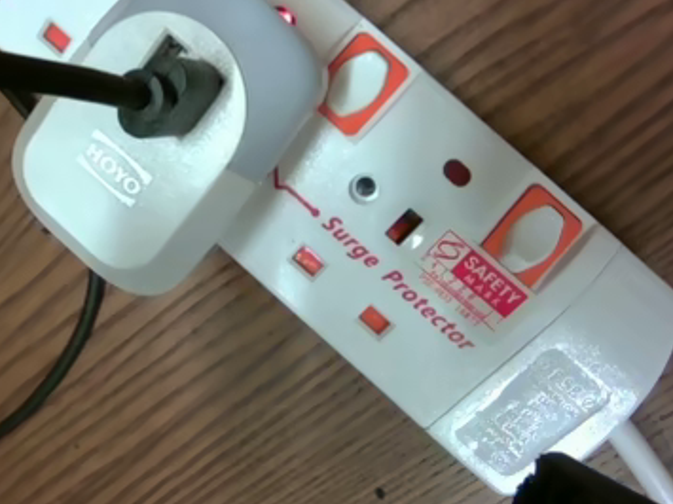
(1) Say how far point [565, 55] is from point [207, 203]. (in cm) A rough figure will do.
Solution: 10 centimeters
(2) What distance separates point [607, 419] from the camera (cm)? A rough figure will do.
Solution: 16 centimeters
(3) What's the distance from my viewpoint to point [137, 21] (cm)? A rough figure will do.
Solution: 11 centimeters
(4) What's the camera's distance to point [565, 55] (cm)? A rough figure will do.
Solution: 17 centimeters
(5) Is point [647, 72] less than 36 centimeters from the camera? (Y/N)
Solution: Y
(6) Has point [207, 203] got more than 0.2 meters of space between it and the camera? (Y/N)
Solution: N
